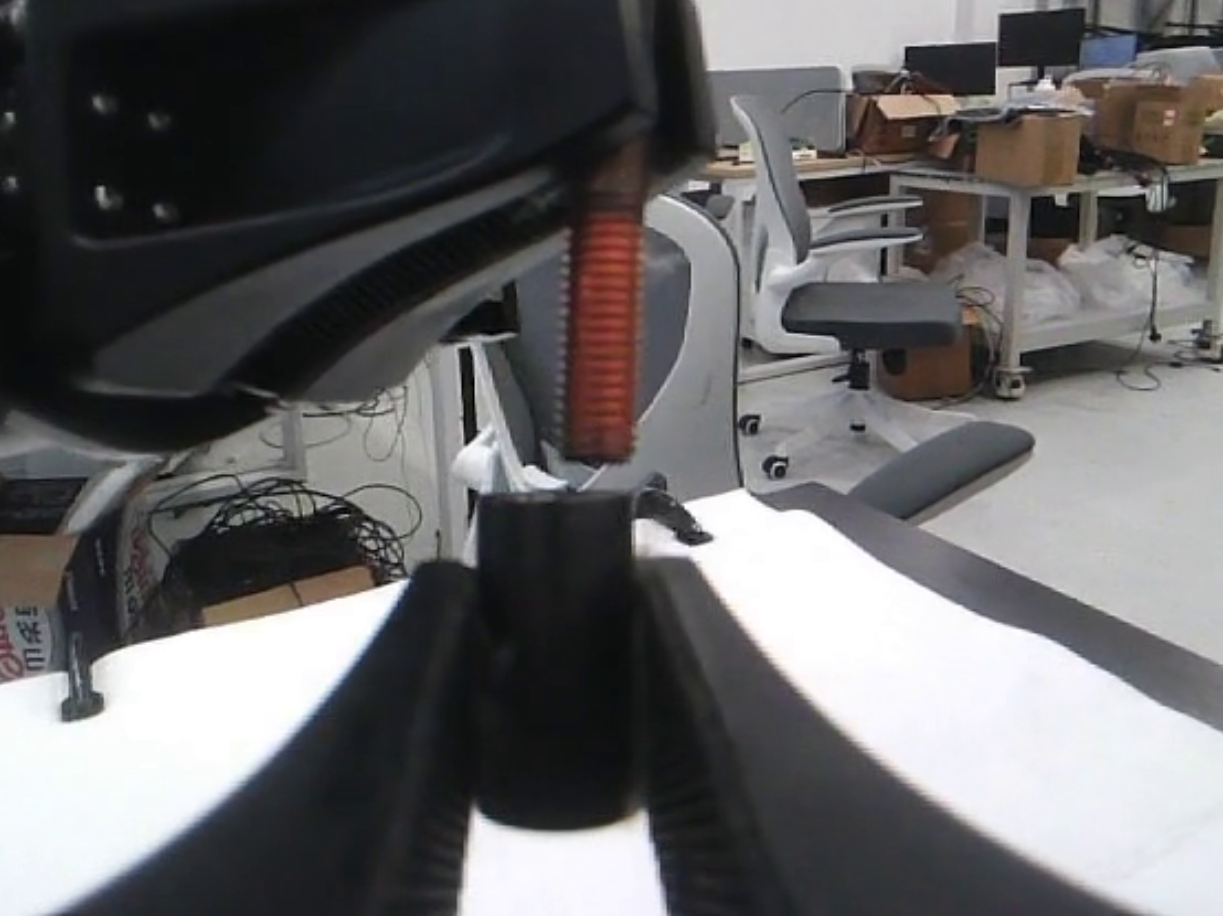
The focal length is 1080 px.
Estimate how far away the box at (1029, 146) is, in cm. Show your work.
Real size ≈ 20.0 cm
Endpoints: (1029, 115), (1029, 186)
Apparent size = 186 - 115 = 71 px
Distance from the camera = focal length * real size / apparent size = 1080 * 20.0 / 71 = 304.2 cm
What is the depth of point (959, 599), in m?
0.676
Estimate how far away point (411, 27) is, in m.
0.125
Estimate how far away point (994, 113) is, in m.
3.215
